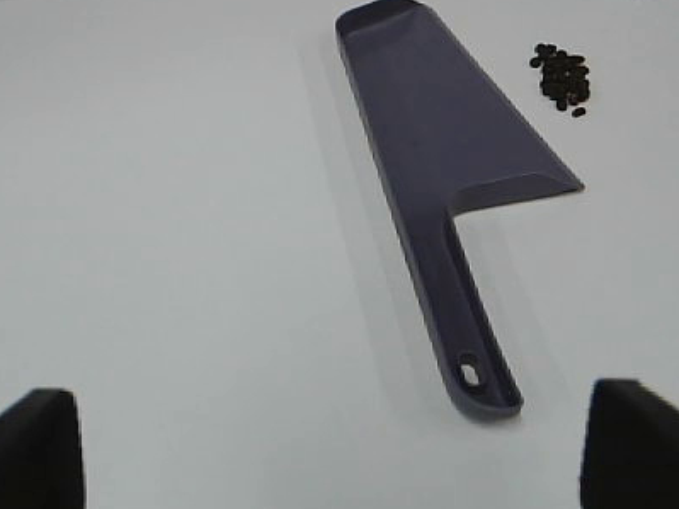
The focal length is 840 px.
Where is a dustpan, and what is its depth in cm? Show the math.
Pixel: (443, 133)
Opposite edges: (395, 224), (569, 169)
Size in the image = sqrt((569 - 395)^2 + (224 - 169)^2) = 182 px
Actual size: about 11.1 cm
Distance from the camera = focal length * actual size / size in the image = 840 * 11.1 / 182 = 51.2 cm
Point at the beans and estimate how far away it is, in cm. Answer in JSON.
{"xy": [562, 74], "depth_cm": 55.7}
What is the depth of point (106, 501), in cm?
38.1
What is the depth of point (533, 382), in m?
0.408
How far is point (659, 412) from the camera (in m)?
0.106
